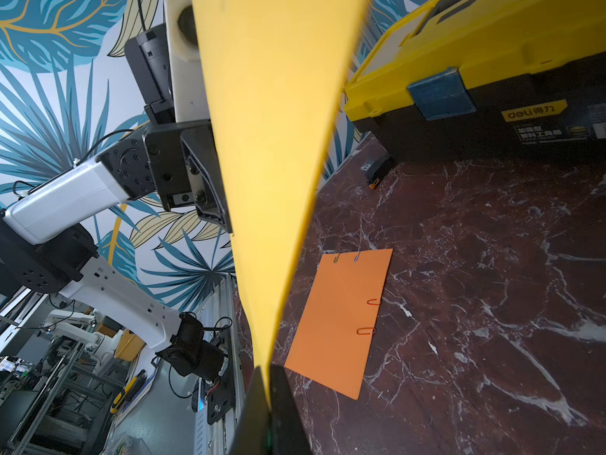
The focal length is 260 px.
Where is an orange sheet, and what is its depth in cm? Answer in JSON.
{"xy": [329, 350], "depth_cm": 39.8}
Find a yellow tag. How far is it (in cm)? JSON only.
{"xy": [544, 109], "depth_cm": 27.0}
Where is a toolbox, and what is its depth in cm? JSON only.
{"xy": [484, 78], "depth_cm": 27.2}
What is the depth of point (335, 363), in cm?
37.9
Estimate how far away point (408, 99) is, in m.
0.357
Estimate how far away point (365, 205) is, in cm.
52.9
